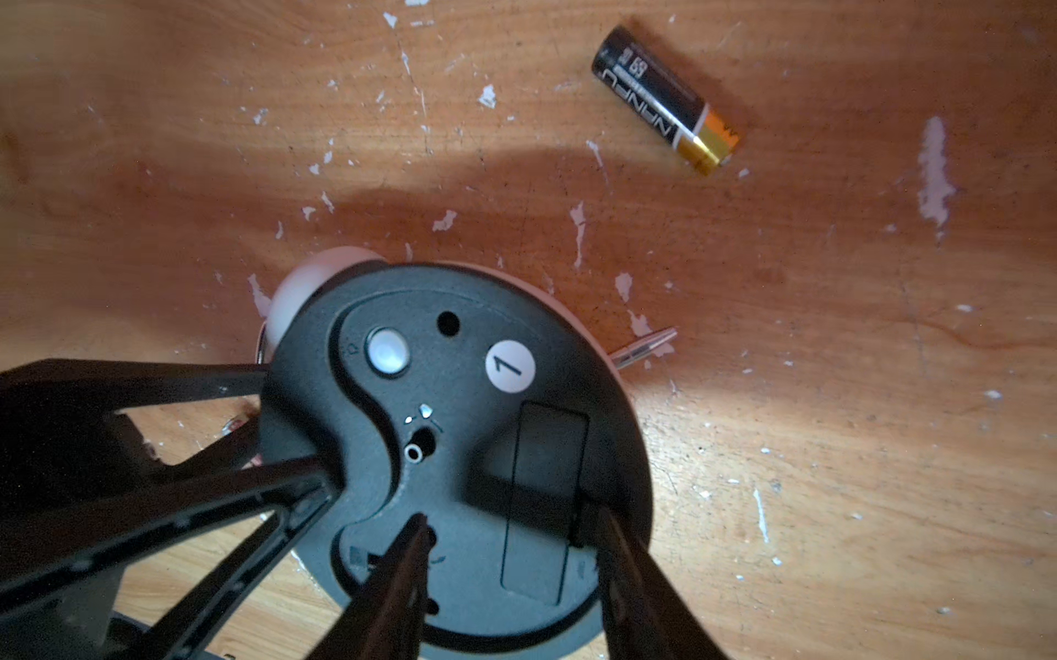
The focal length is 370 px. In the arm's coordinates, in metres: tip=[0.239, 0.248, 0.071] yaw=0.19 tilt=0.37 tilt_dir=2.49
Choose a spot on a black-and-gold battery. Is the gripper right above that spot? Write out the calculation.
Black-and-gold battery: at (669, 106)
Where the gripper would land: (526, 513)
Error right in the image ≈ 0.034 m
Error up in the image ≈ 0.106 m
Image right, in the arm's axes = (cos(yaw), sin(yaw)) = (cos(0.19), sin(0.19)) = (0.982, 0.189)
Image up, in the arm's axes = (-sin(yaw), cos(yaw)) = (-0.189, 0.982)
Move = error right × image right + error up × image up = 0.034 × (0.982, 0.189) + 0.106 × (-0.189, 0.982) = (0.013, 0.111) m
Goal = tip + move = (0.239, 0.248) + (0.013, 0.111) = (0.252, 0.359) m
Distance to move = √(0.013² + 0.111²) = 0.112 m
Lined up (within 0.02 m)? 0.112 ≥ 0.02, so no
